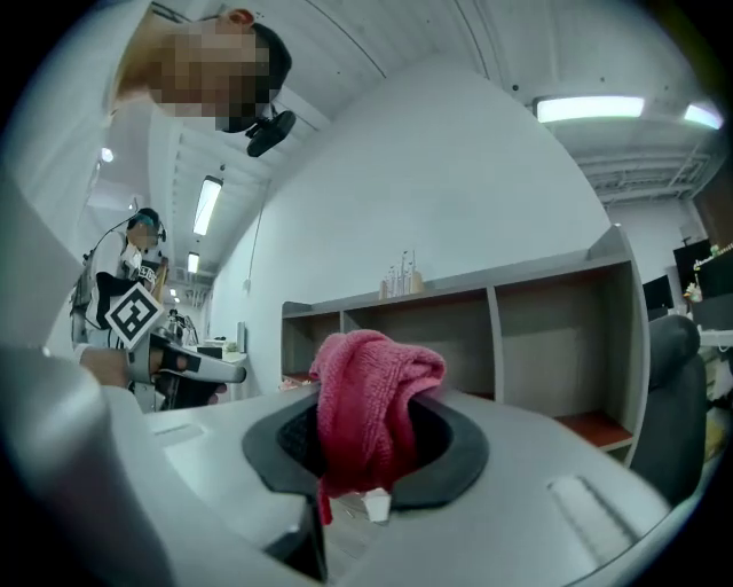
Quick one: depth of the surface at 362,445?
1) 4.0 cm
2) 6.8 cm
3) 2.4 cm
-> 2)
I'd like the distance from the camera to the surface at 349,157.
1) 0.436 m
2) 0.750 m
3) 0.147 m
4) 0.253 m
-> 2)
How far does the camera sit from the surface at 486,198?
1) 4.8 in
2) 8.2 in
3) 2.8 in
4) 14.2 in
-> 4)
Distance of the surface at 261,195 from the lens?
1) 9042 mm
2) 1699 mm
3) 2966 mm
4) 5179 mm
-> 2)
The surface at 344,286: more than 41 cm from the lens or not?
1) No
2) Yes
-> 2)
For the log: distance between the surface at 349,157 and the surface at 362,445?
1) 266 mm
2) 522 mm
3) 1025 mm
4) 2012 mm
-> 3)
